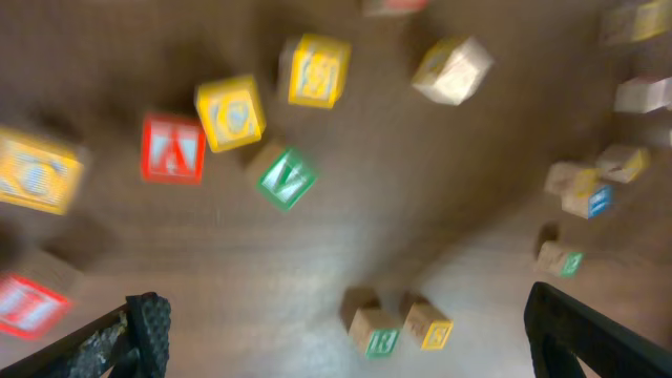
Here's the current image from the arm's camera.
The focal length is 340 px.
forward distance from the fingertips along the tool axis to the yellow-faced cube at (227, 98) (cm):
11.6
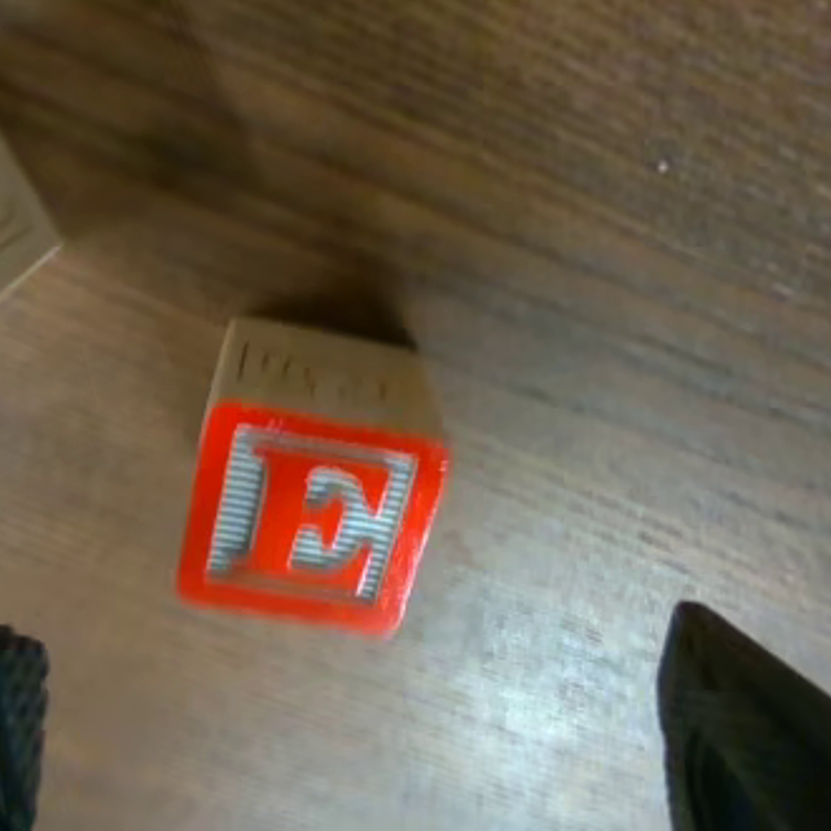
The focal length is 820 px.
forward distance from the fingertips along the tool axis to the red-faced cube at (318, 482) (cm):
1.7
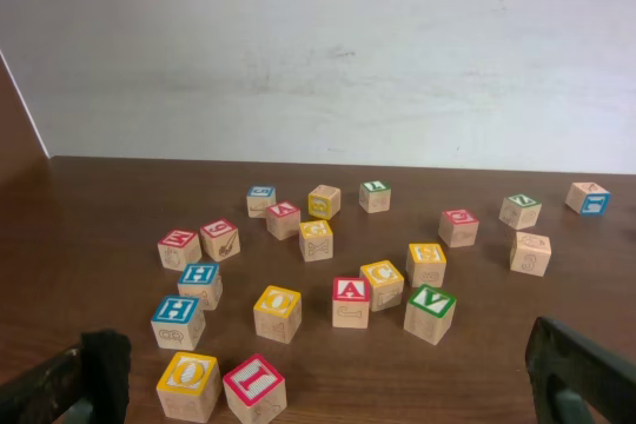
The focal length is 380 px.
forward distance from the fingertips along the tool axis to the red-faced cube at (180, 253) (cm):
25.3
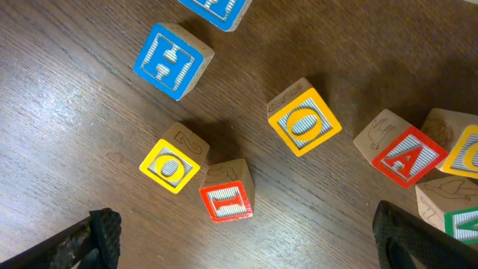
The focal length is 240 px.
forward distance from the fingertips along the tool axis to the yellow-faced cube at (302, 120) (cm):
5.2
